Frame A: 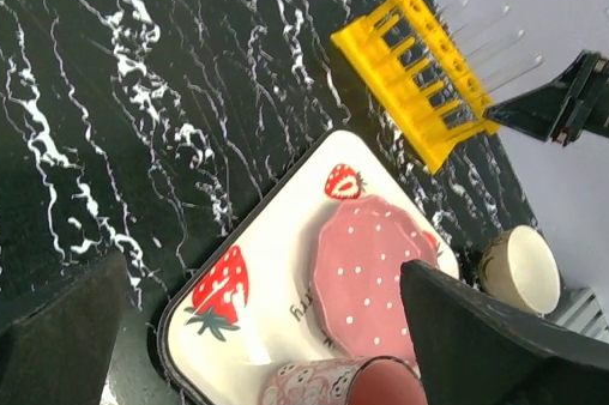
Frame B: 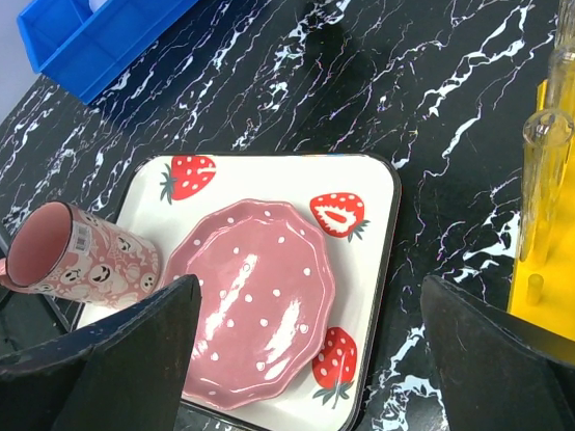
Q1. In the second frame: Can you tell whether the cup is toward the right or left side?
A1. left

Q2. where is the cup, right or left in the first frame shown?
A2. right

